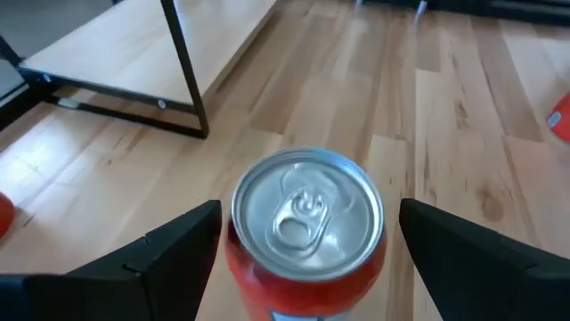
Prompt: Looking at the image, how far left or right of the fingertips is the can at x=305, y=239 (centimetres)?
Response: 0.4 centimeters to the left.

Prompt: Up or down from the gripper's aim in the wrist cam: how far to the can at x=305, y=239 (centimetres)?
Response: 0.1 centimeters down.

